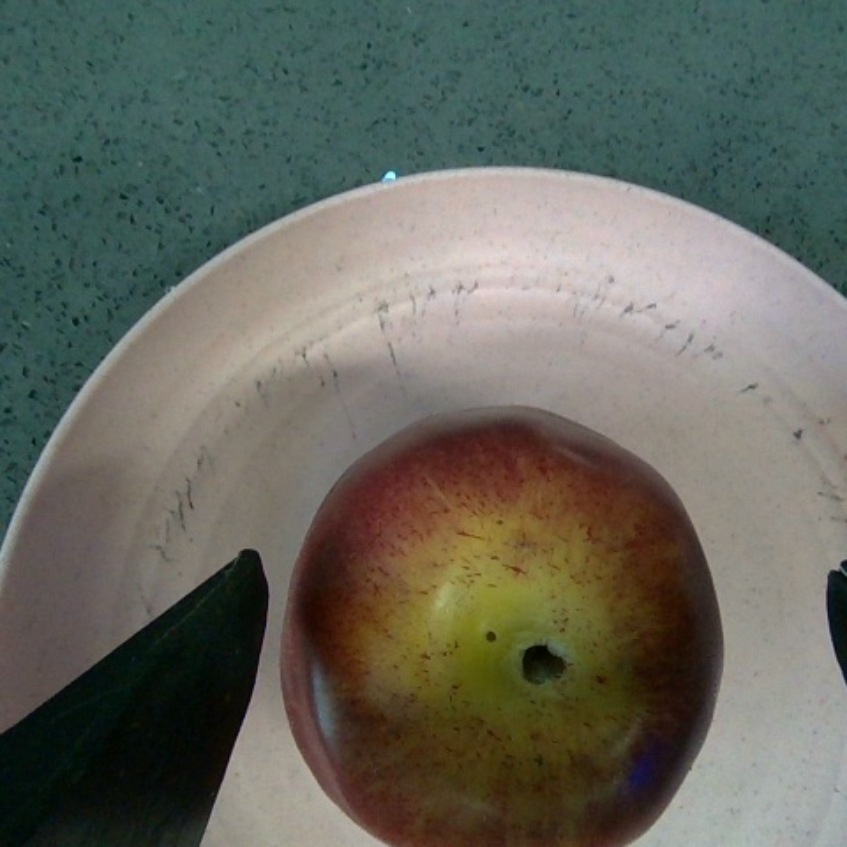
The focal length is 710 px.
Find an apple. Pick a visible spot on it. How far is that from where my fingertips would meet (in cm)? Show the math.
Where the fingertips would meet: pixel (540, 582), depth ≈ 10.2 cm
Apple: pixel (502, 643), depth ≈ 9.7 cm
Forward = object depth - fingertip depth = 9.7 - 10.2 = -0.5 cm
Right of the fingertips ≈ -0.6 cm
Down from the fingertips ≈ 0.7 cm
Distance = √(forward² + right² + down²) = √((-0.5)² + (-0.6)² + 0.7²) = 1.0 cm
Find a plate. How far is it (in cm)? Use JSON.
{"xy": [607, 304], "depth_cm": 19.7}
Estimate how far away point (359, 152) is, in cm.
21.1
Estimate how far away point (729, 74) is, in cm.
24.7
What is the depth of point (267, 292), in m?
0.172
